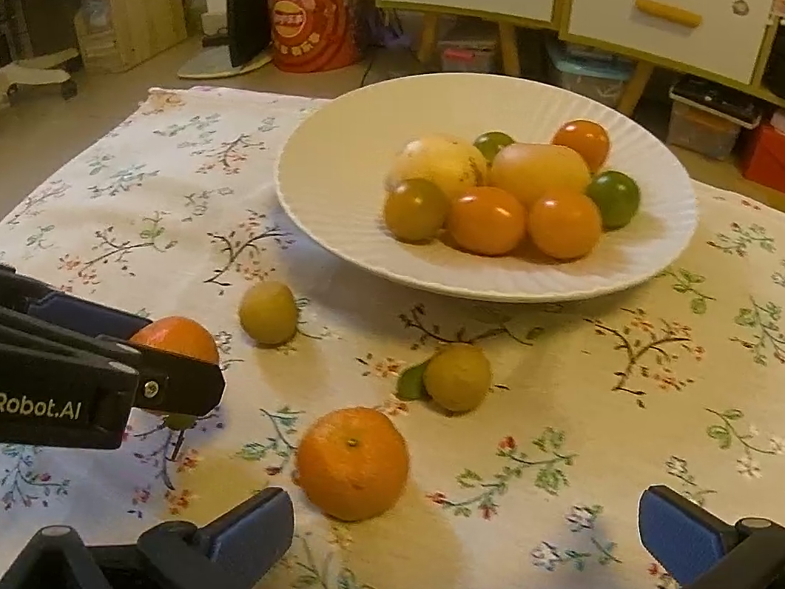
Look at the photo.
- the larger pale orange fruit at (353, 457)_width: 1.5 inches.
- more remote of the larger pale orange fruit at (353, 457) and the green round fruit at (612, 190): The green round fruit.
